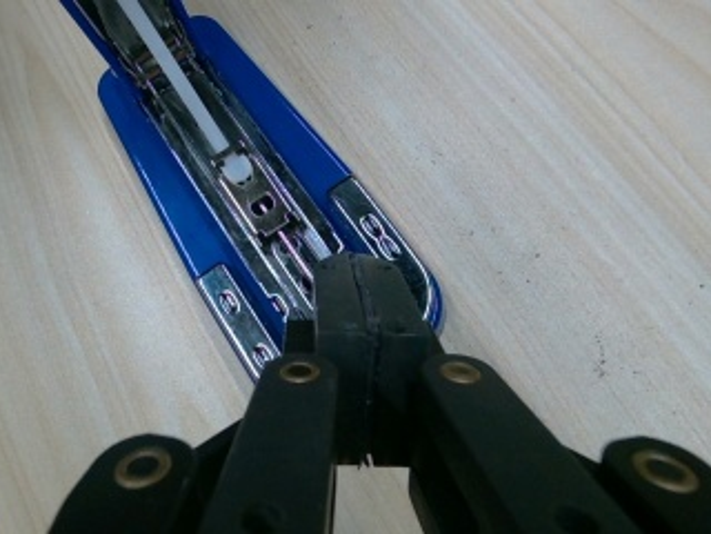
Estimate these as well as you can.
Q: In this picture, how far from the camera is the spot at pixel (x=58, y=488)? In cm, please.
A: 13.1 centimetres.
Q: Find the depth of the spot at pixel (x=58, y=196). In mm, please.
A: 155 millimetres.
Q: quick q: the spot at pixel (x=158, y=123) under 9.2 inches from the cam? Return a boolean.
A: True
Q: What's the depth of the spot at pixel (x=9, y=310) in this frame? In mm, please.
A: 145 millimetres.
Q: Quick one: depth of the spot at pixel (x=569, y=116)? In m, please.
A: 0.156 metres.
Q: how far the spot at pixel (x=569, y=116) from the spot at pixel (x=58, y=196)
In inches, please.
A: 6.6 inches.
